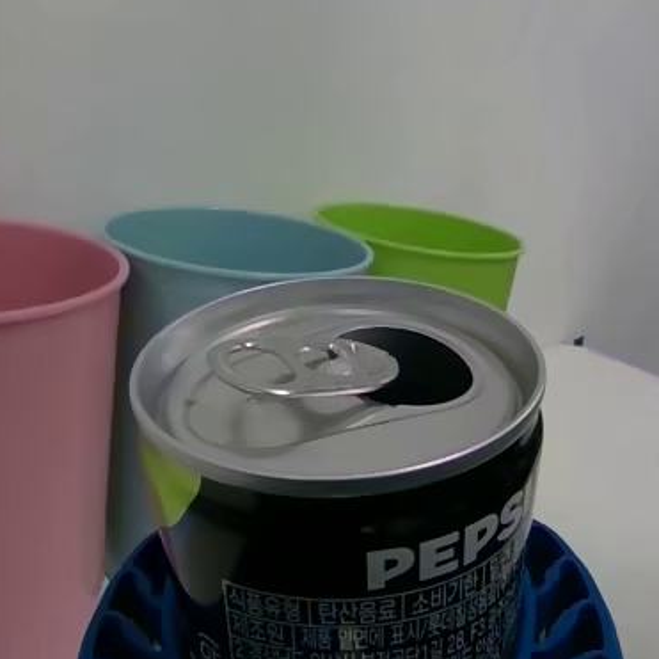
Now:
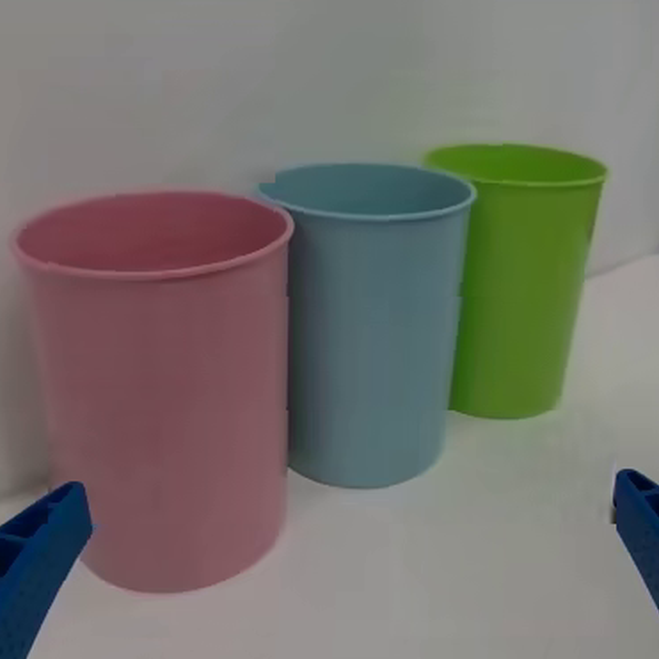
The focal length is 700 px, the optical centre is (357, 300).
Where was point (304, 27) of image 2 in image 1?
[184, 41]
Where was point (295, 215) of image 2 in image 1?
[135, 261]
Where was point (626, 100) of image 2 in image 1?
[542, 178]
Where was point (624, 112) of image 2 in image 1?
[540, 191]
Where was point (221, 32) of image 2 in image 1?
[73, 29]
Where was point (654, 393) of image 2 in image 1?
[560, 500]
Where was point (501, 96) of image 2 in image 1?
[412, 156]
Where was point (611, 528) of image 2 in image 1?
out of view
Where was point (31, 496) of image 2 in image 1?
out of view
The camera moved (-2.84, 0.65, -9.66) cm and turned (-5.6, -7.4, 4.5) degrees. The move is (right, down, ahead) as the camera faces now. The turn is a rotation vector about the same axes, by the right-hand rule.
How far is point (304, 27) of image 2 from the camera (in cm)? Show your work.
In image 1: (184, 41)
Lens distortion: small
Without the rotation = (184, 41) rotated by (5.6, 7.4, -4.5) degrees = (250, -21)
Parallax in x = 250 - 304 = -54 px
Pixels from centre = 250 - 357 = -107 px
Depth = (focal length * move right - pixels from centre * move ahead) / parallax = (700 * (-2.84) - (-107) * (-9.66)) / (-54) = (-1988 - 1033.62) / (-54) = -3021.62 / (-54) = 56.0 cm
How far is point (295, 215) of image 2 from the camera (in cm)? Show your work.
In image 1: (135, 261)
Lens distortion: small
Without the rotation = (135, 261) rotated by (5.6, 7.4, -4.5) degrees = (225, 208)
Parallax in x = 225 - 295 = -70 px
Pixels from centre = 225 - 357 = -132 px
Depth = (focal length * move right - pixels from centre * move ahead) / parallax = (700 * (-2.84) - (-132) * (-9.66)) / (-70) = (-1988 - 1275.12) / (-70) = -3263.12 / (-70) = 46.6 cm
